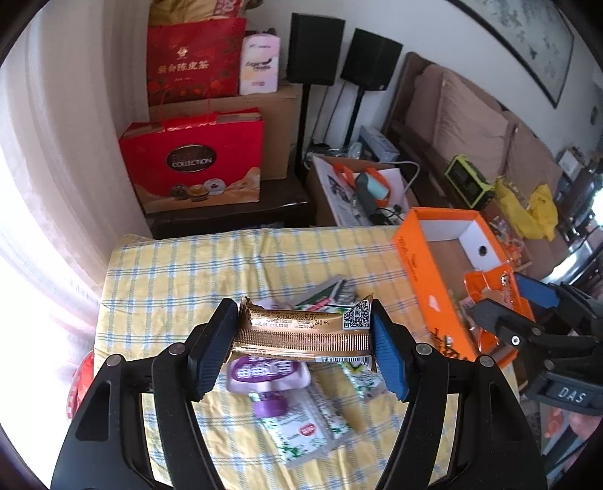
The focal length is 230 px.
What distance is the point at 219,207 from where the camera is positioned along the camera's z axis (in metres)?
0.578

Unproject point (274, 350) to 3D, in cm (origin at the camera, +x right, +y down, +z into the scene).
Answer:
(-1.2, 5.1, 10.3)

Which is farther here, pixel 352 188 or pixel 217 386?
pixel 352 188

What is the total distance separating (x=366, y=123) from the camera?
0.950 meters

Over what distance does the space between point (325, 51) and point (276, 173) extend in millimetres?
391

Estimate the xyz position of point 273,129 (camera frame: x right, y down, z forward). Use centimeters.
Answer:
(-6.6, -28.8, 53.6)

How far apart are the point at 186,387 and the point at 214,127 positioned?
1.528 ft

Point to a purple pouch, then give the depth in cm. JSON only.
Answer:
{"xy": [265, 375], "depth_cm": 18.3}

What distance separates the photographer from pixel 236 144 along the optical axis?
17.85 inches

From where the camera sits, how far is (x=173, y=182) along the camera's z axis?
478 millimetres

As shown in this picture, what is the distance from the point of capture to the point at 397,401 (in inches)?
7.88

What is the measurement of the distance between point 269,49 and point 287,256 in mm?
486

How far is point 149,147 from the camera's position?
0.385m

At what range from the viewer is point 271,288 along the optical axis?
0.272 metres

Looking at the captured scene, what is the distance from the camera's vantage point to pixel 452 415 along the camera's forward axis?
18.4 cm

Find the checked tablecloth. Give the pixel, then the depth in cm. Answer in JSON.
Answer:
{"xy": [181, 271], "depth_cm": 26.5}

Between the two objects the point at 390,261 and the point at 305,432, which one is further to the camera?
the point at 390,261

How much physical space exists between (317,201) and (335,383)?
532mm

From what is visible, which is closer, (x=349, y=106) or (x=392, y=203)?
(x=392, y=203)
